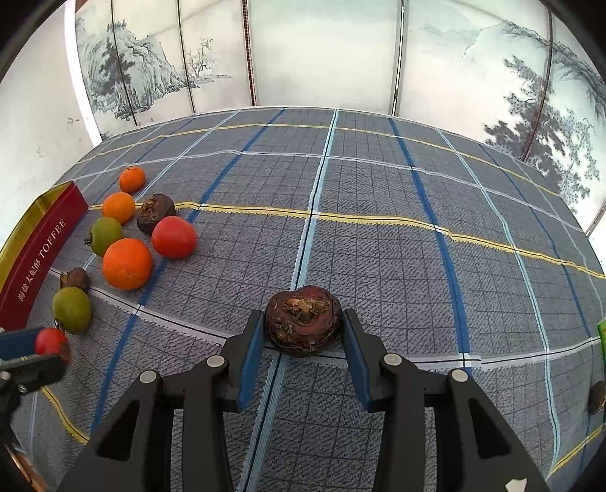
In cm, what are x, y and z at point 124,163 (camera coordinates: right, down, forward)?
(-31.6, -16.8, 30.4)

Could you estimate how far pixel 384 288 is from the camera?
138 mm

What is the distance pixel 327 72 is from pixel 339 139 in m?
0.523

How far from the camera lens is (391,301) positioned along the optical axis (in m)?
0.132

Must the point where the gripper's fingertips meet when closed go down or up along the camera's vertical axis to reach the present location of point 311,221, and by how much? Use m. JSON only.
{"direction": "up", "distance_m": 0.063}

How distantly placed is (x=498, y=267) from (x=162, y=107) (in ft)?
4.860

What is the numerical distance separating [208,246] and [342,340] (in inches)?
4.62

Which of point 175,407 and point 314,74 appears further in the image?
point 314,74

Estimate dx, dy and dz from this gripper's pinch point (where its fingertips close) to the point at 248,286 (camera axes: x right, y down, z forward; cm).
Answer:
(-3.4, -1.8, 1.3)

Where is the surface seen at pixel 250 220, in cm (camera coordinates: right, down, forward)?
(-4.0, -2.9, 18.2)

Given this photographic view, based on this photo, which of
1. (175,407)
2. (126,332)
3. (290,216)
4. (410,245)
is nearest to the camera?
(175,407)

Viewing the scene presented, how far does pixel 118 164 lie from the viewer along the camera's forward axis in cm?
30.5

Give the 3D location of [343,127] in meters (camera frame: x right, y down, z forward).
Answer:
(0.068, -0.201, 0.318)

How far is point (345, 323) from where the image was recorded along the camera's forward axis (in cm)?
10.2

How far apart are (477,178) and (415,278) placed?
8.81 inches

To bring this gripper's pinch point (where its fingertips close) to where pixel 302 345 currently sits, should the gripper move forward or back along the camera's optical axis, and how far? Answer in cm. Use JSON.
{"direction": "back", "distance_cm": 2.8}

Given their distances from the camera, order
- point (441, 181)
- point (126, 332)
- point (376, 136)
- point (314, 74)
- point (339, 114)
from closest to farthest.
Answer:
point (126, 332), point (441, 181), point (376, 136), point (339, 114), point (314, 74)

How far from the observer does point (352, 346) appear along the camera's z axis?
8.9cm

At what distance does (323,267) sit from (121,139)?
65.7 cm

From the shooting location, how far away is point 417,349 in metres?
0.112

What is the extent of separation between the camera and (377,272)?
14.6 centimetres

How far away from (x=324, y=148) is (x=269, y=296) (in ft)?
0.680

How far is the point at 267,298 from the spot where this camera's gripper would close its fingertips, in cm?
2.5

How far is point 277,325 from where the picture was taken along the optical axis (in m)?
0.105

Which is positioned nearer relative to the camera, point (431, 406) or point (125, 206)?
point (431, 406)

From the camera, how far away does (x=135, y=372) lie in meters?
0.102

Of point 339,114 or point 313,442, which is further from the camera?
point 339,114
